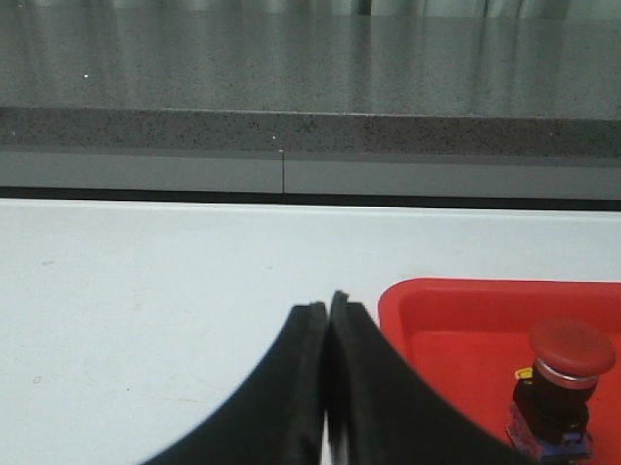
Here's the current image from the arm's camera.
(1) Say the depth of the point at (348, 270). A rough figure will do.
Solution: That's 46 centimeters.
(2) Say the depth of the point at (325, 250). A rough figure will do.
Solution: That's 49 centimeters.
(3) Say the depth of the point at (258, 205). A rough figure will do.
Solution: That's 56 centimeters.
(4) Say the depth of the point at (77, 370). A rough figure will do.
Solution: That's 36 centimeters.
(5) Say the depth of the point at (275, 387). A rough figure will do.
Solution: That's 8 centimeters.
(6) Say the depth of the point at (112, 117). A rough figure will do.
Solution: That's 53 centimeters.
